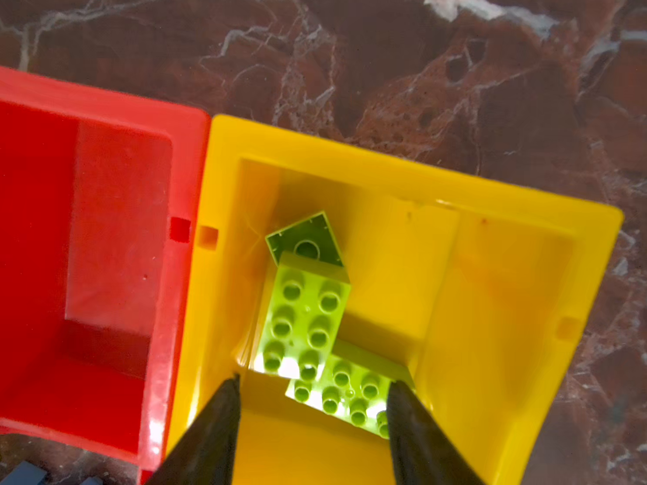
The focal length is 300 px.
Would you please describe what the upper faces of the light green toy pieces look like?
They are covered with rows of raised round studs.
Along the line the hand is pointing, how far ahead of the fingertips does the green bricks @ <305, 315> lie in centimeters? Number only.
4.1
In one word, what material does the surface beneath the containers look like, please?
Marble
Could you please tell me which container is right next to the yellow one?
The red container
